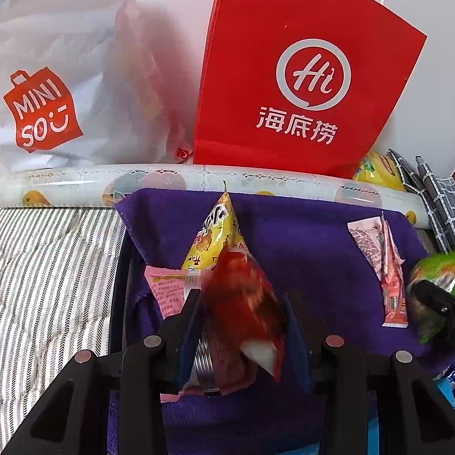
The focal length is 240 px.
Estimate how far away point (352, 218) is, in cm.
26.1
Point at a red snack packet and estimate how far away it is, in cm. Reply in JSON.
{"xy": [247, 315], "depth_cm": 10.0}
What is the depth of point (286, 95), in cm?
21.6
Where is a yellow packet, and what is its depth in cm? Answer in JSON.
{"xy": [216, 234], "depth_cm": 16.3}
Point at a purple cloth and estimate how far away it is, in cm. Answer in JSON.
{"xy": [305, 245], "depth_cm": 23.6}
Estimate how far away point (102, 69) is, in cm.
13.8
